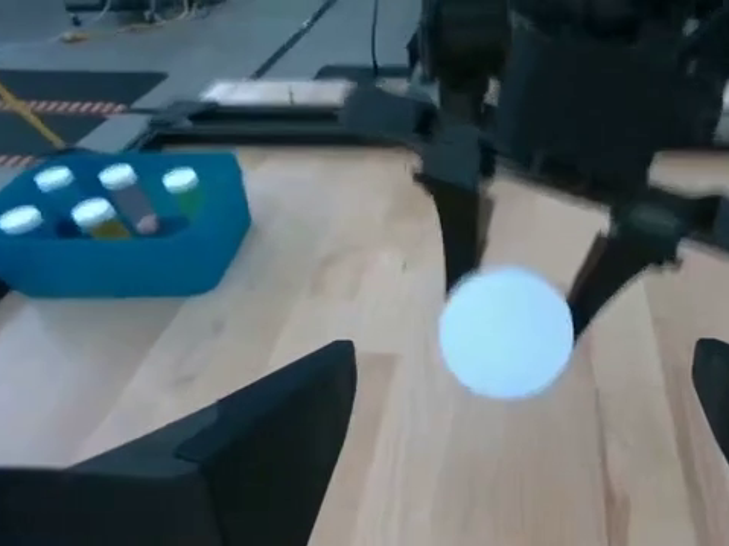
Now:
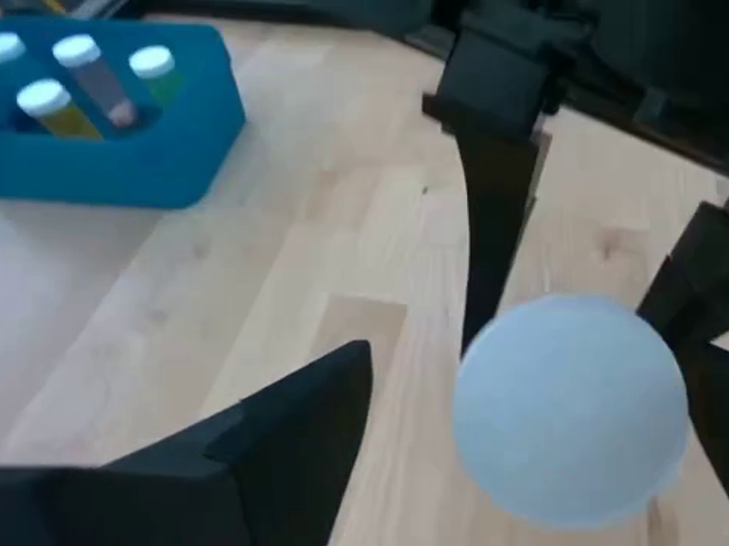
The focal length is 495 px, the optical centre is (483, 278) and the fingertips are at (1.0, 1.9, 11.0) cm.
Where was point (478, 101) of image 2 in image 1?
[445, 172]
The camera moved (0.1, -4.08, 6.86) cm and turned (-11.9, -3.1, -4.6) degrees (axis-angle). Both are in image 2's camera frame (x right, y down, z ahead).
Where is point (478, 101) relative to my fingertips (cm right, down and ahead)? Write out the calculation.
Match in image 1: (445, 172)
Lens distortion: small
Without the rotation = (445, 172) rotated by (11.9, 3.1, 4.6) degrees = (484, 56)
Parallax in y = 56 − 101 = -45 px
Pixels from centre = 56 − 278 = -222 px
Depth = (focal length × move down − pixels from centre × move ahead) / parallax = (495 × (-4.08) − (-222) × 6.86) / (-45) = (-2019.6 − (-1522.92)) / (-45) = -496.68 / (-45) = 11.0 cm
Right of the camera = (x − centre x) × depth / focal length = (478 − 483) × 11.0 / 495 = -0.1 cm
Down from the camera = (y − centre y) × depth / focal length = (101 − 278) × 11.0 / 495 = -3.9 cm
From the fingertips = (right, down, depth) − fingertips = (-0.1, -3.9, 11.0) − (1.0, 1.9, 11.0) = (-1.1, -5.8, 0.0) cm
Would closing now pinch that exact spot? no
